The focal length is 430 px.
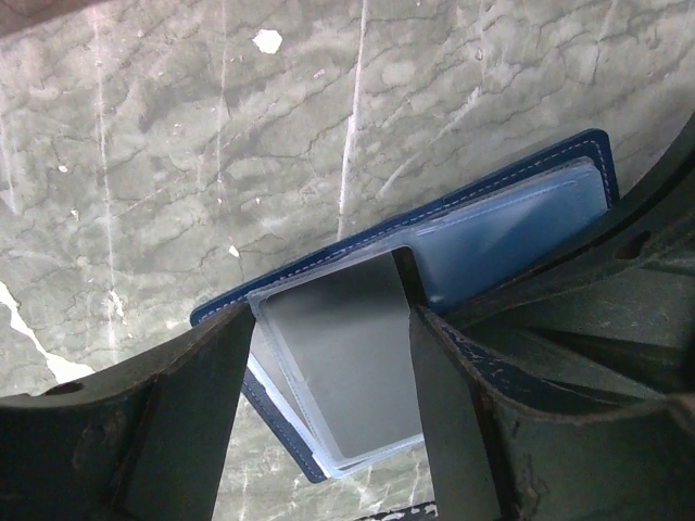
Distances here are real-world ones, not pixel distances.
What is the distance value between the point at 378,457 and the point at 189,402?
121mm

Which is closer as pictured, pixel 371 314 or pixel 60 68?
pixel 60 68

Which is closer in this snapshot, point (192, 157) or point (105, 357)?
point (192, 157)

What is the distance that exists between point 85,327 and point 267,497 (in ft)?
0.395

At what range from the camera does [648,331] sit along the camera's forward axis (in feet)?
0.369

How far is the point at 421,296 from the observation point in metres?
0.155

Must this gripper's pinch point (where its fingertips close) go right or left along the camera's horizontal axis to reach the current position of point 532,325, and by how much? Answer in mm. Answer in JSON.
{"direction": "right", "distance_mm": 56}

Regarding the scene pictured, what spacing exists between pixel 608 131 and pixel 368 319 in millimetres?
106

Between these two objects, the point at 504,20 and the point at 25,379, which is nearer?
the point at 504,20

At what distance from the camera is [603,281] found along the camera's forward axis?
0.112 m

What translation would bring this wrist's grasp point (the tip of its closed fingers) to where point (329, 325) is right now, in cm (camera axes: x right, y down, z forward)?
(-0.7, 0.4, 0.8)

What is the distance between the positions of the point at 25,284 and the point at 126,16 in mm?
98

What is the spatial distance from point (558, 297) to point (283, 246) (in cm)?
9.0

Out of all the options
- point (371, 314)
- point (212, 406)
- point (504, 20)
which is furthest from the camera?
point (371, 314)

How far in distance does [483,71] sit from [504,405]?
10.8cm

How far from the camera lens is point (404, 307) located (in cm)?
15.7

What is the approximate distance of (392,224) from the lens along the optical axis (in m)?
0.149

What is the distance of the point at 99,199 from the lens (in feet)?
0.454

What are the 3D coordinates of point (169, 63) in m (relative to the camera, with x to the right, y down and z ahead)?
(-0.052, -0.059, 0.123)

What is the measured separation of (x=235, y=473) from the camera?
200mm

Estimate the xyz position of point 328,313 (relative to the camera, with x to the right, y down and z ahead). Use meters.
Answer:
(-0.007, 0.018, 0.155)

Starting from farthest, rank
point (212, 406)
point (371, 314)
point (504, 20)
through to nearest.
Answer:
point (371, 314) > point (504, 20) > point (212, 406)

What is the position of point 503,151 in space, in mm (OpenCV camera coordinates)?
(53, -38, 144)

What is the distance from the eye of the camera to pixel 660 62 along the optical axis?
0.136 metres

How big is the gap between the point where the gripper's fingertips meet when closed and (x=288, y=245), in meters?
0.033

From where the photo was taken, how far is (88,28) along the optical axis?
0.387 feet

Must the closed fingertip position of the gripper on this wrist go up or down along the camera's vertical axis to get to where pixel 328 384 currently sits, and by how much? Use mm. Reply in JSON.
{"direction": "down", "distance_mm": 29}
